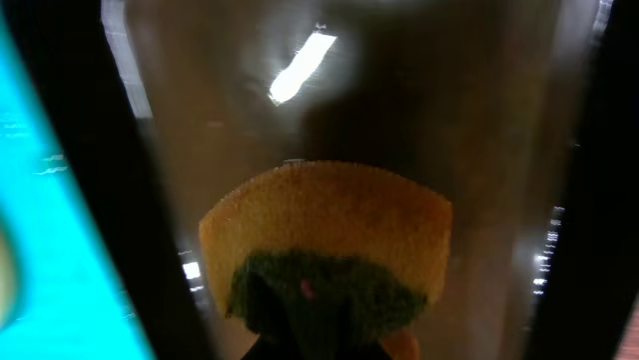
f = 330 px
Check whether the distance from the camera to the black tray near <479, 120> is below 3 inches. no
If I'm looking through this camera, how far away is the surface at <518, 34>? Reply in plain English. The camera is 4 inches from the surface at <518, 34>.
what is distance of the surface at <475, 270> to the camera
Reply in plain English. I'd estimate 6 inches.
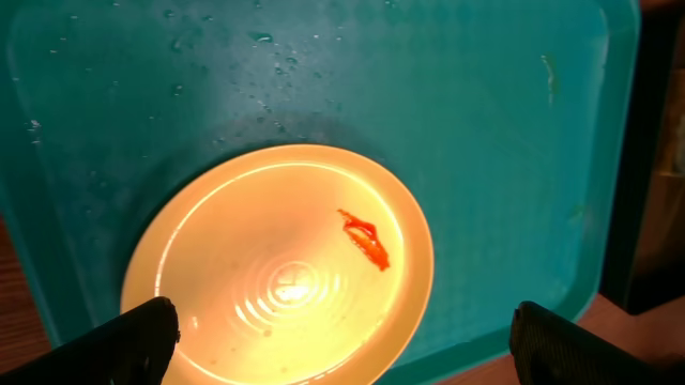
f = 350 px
Check whether the distance from the camera to the surface at <214, 256> is below 4 inches. no
If I'm looking through this camera, how far away is the plate near <279, 278>? Reply in plain English. The camera is 9 inches from the plate near <279, 278>.
what is distance of the surface at <495, 257> to the camera
Reply in plain English. I'd estimate 11 inches.
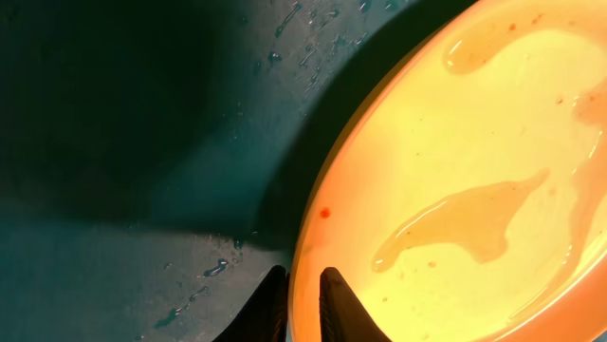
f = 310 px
Check whether the distance from the camera to the surface at <560, 66> is below 8 inches. yes
If I'm looking through this camera, how far away is the plate near <455, 171>? Reply in plain English. The camera is 4 inches from the plate near <455, 171>.
what is distance of the surface at <105, 51> to the camera
Reply in plain English. I'd estimate 3 inches.
